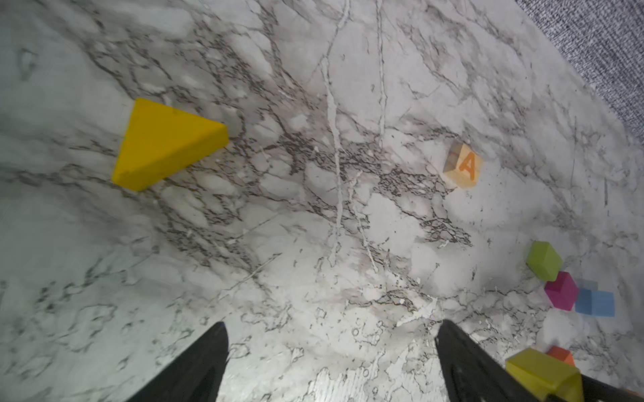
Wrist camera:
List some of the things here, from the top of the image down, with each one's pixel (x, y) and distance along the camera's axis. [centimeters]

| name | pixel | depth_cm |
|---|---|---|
| yellow block | [160, 141] | 11.2 |
| wooden letter cube | [463, 166] | 21.4 |
| green cube | [542, 259] | 25.1 |
| magenta cube | [563, 292] | 26.0 |
| orange cube | [563, 355] | 25.3 |
| yellow block | [543, 375] | 14.6 |

